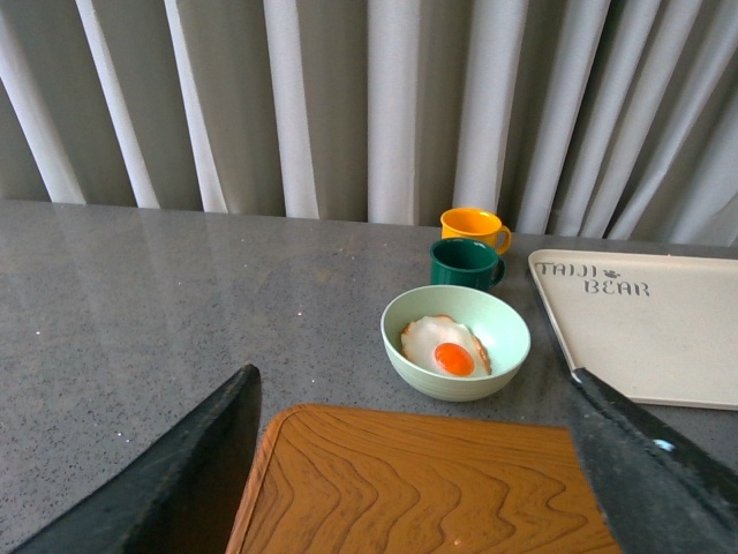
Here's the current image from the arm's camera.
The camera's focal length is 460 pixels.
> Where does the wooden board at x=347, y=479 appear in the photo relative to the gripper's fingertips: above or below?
below
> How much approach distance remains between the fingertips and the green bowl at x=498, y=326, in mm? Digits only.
278
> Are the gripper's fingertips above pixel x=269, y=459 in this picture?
yes
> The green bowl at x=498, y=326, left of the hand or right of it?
right
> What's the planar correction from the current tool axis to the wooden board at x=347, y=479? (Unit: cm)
left 2.3, down 21.0
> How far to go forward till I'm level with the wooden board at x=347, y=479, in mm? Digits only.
133
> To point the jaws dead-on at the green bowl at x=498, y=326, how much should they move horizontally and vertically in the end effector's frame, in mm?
right 115, down 182
